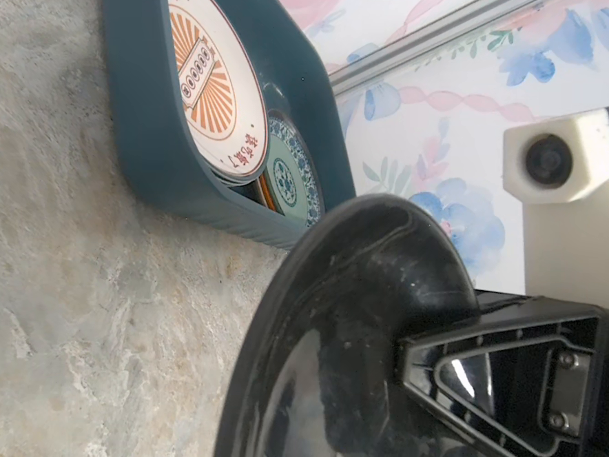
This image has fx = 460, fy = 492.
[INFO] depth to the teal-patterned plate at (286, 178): 54.0 cm
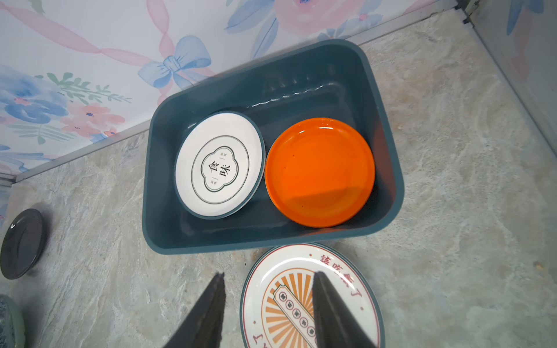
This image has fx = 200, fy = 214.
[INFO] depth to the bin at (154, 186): 32.2 cm
